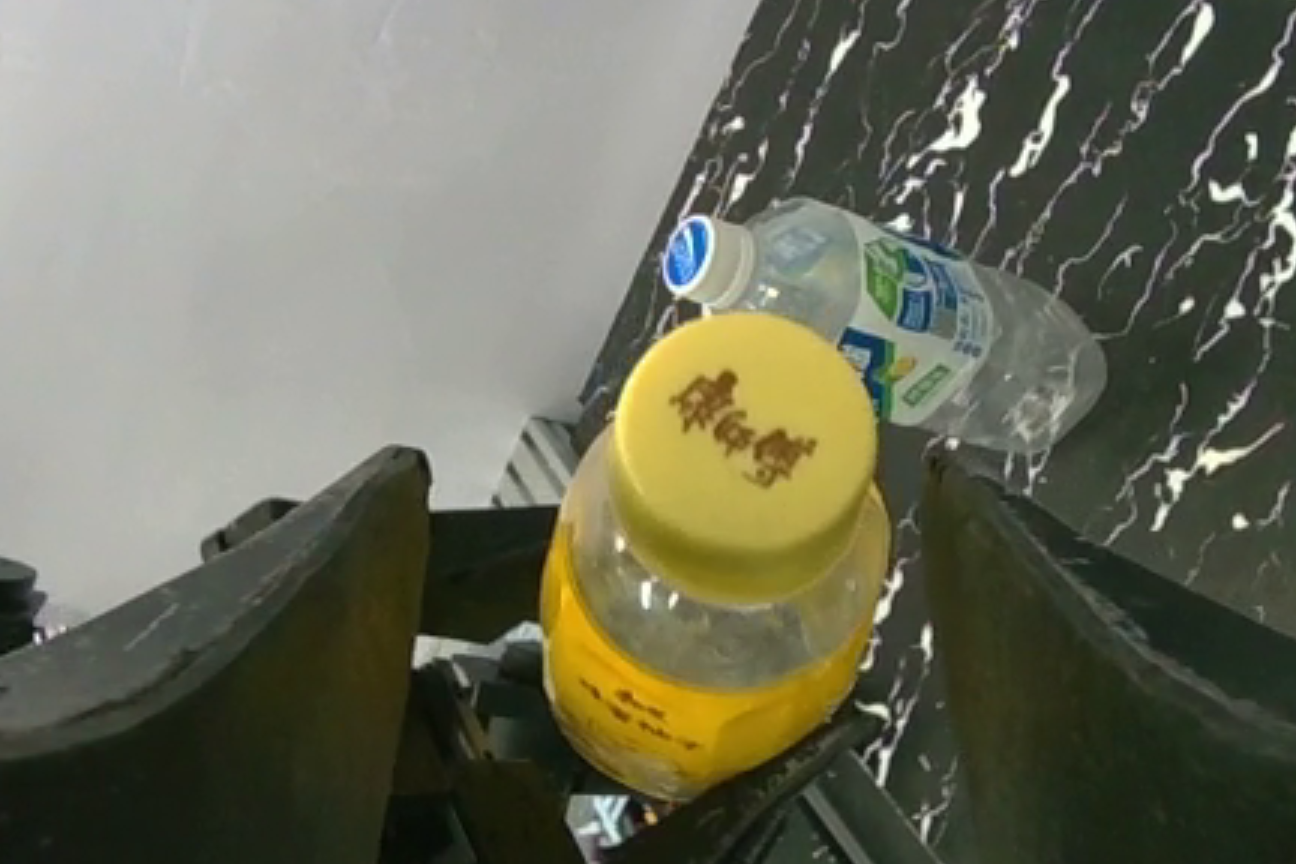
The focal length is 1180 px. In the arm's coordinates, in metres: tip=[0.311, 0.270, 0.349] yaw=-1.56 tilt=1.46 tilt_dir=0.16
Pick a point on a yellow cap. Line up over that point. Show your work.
Yellow cap: at (745, 421)
Spot straight below the gripper: (868, 533)
Error right in the image ≈ 0.019 m (measured in the arm's xy plane; from this camera angle, the point appears left of the landing spot)
Error up in the image ≈ 0.000 m
Image right, in the arm's axes = (cos(yaw), sin(yaw)) = (cos(-1.56), sin(-1.56)) = (0.011, -1.000)
Image up, in the arm's axes = (-sin(yaw), cos(yaw)) = (1.000, 0.011)
Move = error right × image right + error up × image up = 0.019 × (0.011, -1.000) + 0.000 × (1.000, 0.011) = (0.000, -0.019) m
Goal = tip + move = (0.311, 0.270) + (0.000, -0.019) = (0.311, 0.251) m
Length of the move = √(0.000² + (-0.019)²) = 0.019 m
Lined up before moving (within 0.02 m)? 0.019 < 0.02, so yes
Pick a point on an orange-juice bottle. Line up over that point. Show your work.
Orange-juice bottle: at (718, 562)
Spot straight below the gripper: (868, 533)
Error right in the image ≈ 0.011 m (measured in the arm's xy plane; from this camera angle, the point appears left of the landing spot)
Error up in the image ≈ -0.014 m
Image right, in the arm's axes = (cos(yaw), sin(yaw)) = (cos(-1.56), sin(-1.56)) = (0.011, -1.000)
Image up, in the arm's axes = (-sin(yaw), cos(yaw)) = (1.000, 0.011)
Move = error right × image right + error up × image up = 0.011 × (0.011, -1.000) + (-0.014) × (1.000, 0.011) = (-0.014, -0.011) m
Goal = tip + move = (0.311, 0.270) + (-0.014, -0.011) = (0.297, 0.259) m
Length of the move = √((-0.014)² + (-0.011)²) = 0.018 m
Lined up before moving (within 0.02 m)? 0.018 < 0.02, so yes
